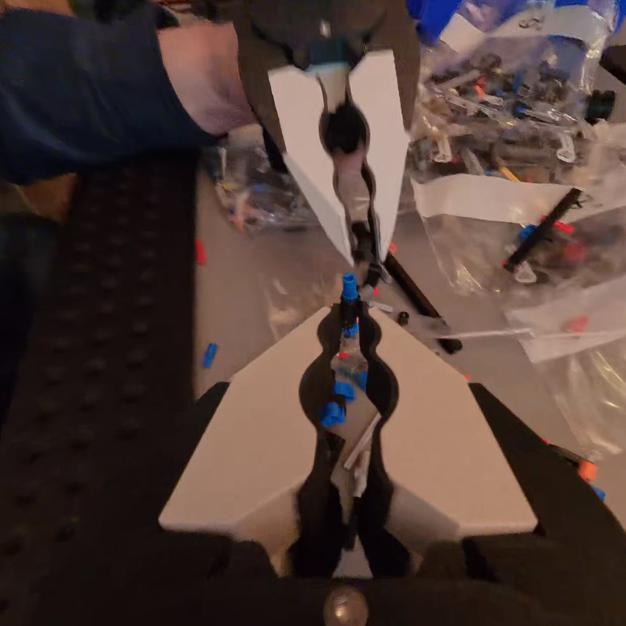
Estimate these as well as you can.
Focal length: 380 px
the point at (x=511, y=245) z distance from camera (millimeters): 278
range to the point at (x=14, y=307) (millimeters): 424
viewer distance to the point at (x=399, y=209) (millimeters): 325
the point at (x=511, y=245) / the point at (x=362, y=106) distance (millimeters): 154
